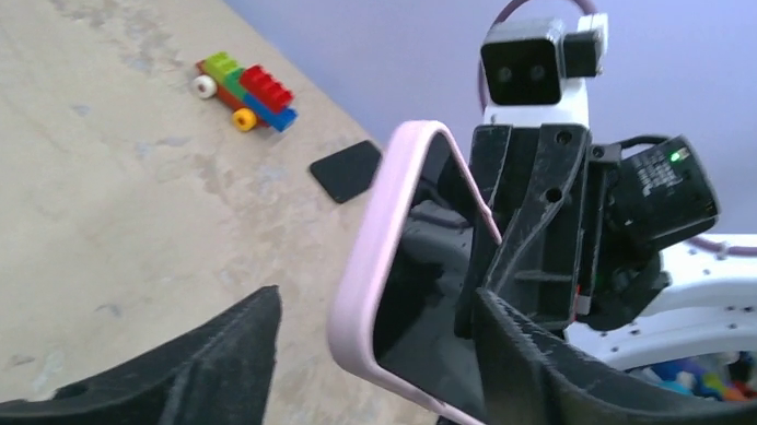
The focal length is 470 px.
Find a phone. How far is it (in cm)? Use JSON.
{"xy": [398, 347], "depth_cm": 13.5}
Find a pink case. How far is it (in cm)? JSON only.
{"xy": [353, 310], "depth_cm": 11.5}
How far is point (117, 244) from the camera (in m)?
0.441
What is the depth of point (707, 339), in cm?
44.6
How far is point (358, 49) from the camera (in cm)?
73.2
